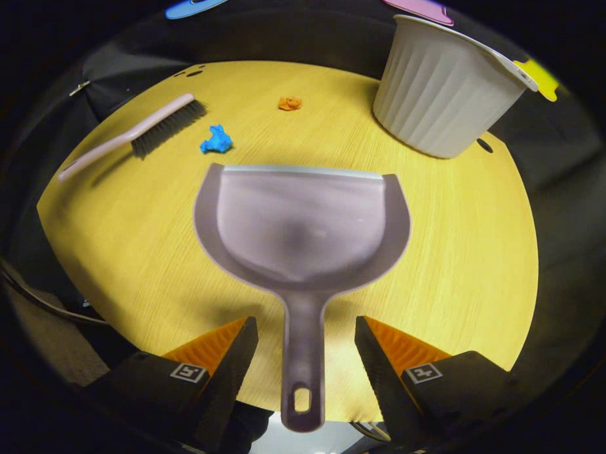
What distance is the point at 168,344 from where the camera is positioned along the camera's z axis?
0.495ft

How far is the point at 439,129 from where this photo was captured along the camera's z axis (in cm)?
21.4

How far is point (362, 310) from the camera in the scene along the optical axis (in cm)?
17.9

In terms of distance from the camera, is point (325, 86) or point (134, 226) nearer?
point (134, 226)

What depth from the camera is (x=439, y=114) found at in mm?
190

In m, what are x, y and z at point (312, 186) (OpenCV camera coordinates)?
(0.010, -0.050, 0.220)

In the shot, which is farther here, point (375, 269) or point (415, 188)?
point (415, 188)

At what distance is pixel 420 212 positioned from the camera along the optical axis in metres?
0.228

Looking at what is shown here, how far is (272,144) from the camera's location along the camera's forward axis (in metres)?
0.266

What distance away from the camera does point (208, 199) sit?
19.4 centimetres

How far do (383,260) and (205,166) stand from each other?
246mm

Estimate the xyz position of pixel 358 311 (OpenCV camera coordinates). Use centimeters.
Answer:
(5.3, 9.0, 17.9)

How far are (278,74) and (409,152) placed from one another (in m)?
0.371

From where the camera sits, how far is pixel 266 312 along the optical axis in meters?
0.176

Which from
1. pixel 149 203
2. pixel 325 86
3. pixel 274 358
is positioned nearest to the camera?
pixel 274 358

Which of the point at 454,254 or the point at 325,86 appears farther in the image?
the point at 325,86

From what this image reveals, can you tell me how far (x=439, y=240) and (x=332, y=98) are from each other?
338 mm

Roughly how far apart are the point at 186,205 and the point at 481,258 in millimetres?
384

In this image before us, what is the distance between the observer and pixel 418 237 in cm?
21.3

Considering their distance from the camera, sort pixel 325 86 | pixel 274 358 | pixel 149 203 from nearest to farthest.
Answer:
pixel 274 358 → pixel 149 203 → pixel 325 86

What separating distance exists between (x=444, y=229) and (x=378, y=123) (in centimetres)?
22.7

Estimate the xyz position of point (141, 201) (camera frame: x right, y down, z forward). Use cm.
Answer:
(-21.7, -4.1, 22.0)

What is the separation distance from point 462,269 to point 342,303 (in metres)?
0.159
